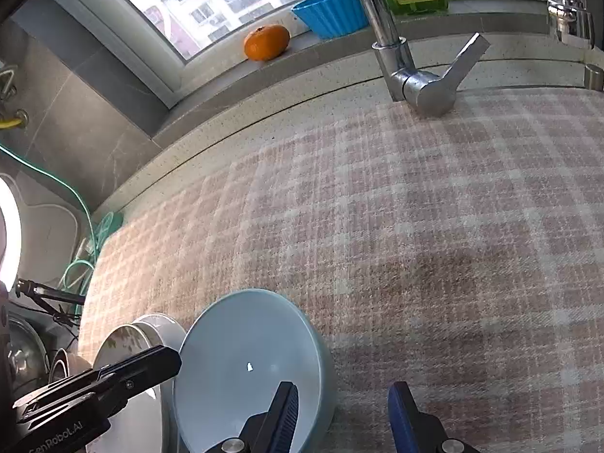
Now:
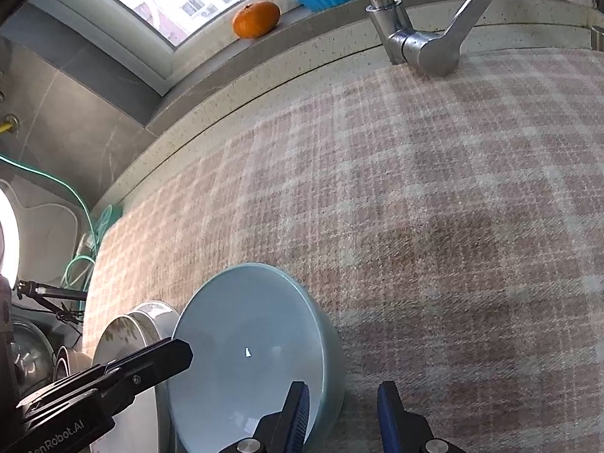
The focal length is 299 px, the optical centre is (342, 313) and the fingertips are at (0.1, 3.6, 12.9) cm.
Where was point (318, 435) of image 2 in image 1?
[310, 444]
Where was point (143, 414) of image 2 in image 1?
[142, 419]
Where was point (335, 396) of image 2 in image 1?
[327, 409]
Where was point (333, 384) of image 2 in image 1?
[326, 398]
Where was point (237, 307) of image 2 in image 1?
[242, 326]
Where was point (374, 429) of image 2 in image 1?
[359, 440]
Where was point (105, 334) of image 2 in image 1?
[108, 341]
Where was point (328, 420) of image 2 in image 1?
[320, 430]
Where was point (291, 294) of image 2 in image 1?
[291, 317]
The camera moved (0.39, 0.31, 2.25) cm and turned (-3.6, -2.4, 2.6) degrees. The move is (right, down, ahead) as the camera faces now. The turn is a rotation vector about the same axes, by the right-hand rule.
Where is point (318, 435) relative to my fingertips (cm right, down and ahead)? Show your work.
Same point in image 1: (310, 444)
Lens distortion: too large to triangulate
Depth ≈ 11.2 cm
Right of the camera ≈ -1.0 cm
Down from the camera ≈ 4.9 cm
Offset = (right, down, depth) − fingertips = (-1.0, 4.9, 11.2) − (0.1, 3.6, 12.9) = (-1.1, 1.3, -1.7) cm
Would the fingertips close on that exact spot? yes
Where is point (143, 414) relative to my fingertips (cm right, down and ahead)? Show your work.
Same point in image 1: (142, 419)
Lens distortion: significant, but it mostly cancels in the depth
With the camera's turn undone = (142, 419) rotated by (3.6, 2.4, -2.6) degrees = (168, 404)
Disparity in x = 168 − 143 = 25 px
Pixels from centre = 168 − 342 = -174 px
Depth = (focal length × move right − pixels from centre × move ahead) ÷ disparity = (299 × 0.39 − (-174) × 2.25) ÷ 25 = (116.61 − (-391.5)) ÷ 25 = 508.11 ÷ 25 = 20.3 cm
Right of the camera ≈ -17.1 cm
Down from the camera ≈ 8.7 cm
Offset = (right, down, depth) − fingertips = (-17.1, 8.7, 20.3) − (0.1, 3.6, 12.9) = (-17.2, 5.1, 7.4) cm
Would the fingertips close on that exact spot? no
